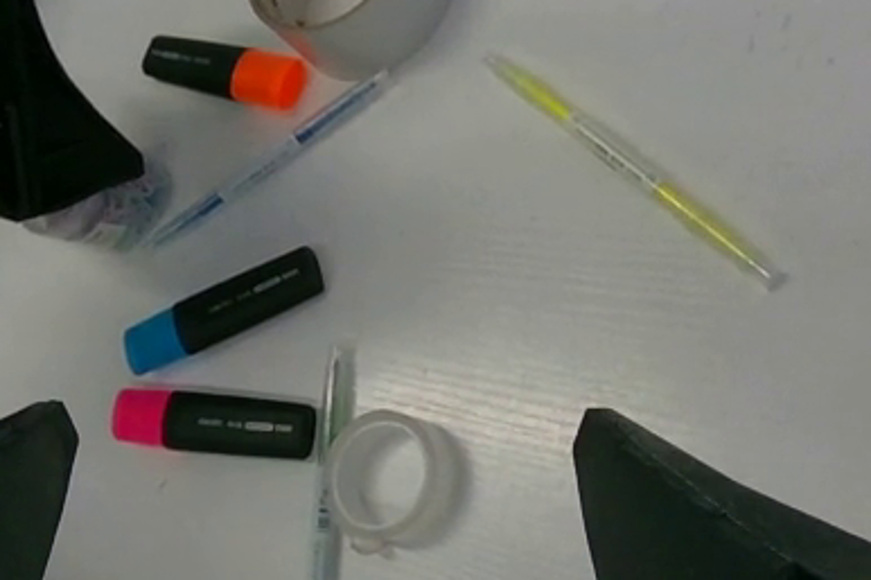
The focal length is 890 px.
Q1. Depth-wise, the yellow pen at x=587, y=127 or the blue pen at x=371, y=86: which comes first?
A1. the yellow pen

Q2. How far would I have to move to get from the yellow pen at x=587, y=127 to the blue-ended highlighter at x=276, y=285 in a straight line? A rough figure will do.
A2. 15 centimetres

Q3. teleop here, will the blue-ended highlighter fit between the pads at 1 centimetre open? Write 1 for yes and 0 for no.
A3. 0

